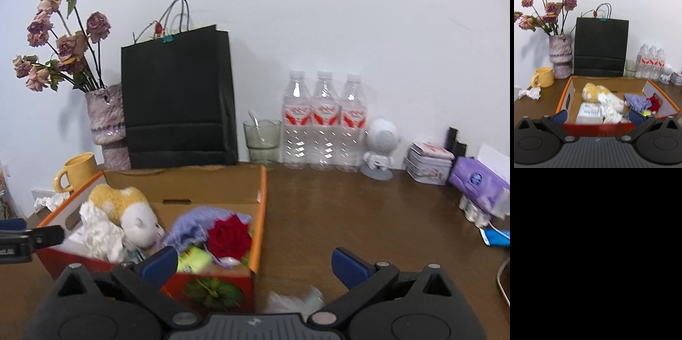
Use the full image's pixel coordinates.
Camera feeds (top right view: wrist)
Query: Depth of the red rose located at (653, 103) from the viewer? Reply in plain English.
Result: The red rose located at (653, 103) lies at roughly 10.9 inches from the camera.
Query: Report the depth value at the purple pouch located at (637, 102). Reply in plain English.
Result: The distance from the camera to the purple pouch located at (637, 102) comes out to 11.2 inches.
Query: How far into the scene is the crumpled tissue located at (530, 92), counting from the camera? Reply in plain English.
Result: The distance from the camera to the crumpled tissue located at (530, 92) comes out to 13.3 inches.
